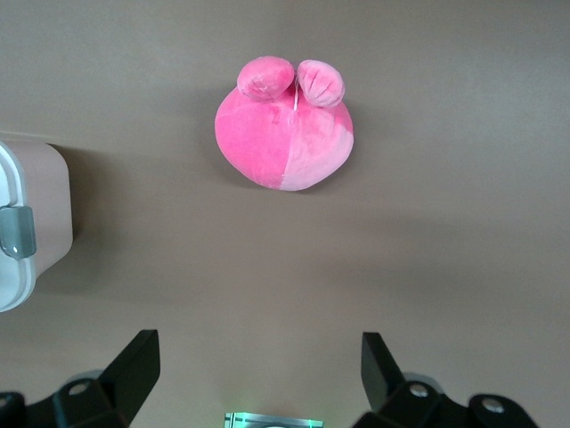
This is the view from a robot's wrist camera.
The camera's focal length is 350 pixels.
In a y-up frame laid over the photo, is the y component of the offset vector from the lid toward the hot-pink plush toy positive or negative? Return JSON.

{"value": "positive"}

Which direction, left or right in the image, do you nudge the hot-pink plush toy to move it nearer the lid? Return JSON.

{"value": "left"}

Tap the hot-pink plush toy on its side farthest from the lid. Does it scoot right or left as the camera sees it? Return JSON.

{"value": "left"}

